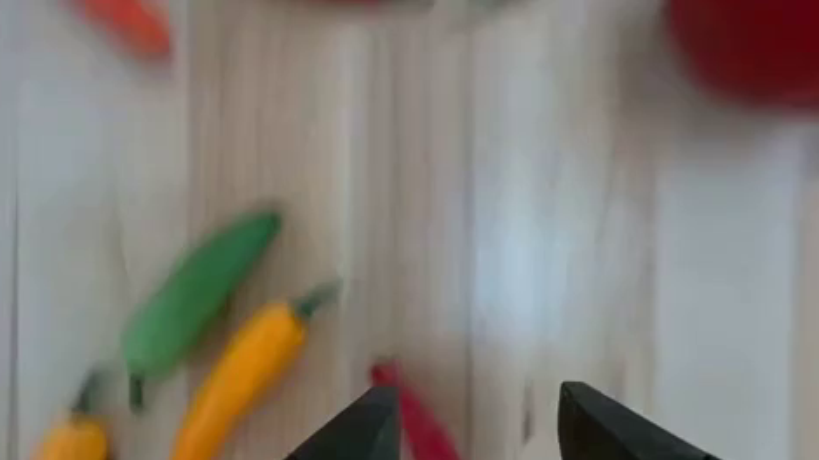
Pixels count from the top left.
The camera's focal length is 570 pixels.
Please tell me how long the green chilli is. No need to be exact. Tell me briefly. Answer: Somewhere around 54 millimetres.
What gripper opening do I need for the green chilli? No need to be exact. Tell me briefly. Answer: Roughly 15 millimetres.
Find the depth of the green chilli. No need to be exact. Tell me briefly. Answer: Roughly 143 millimetres.
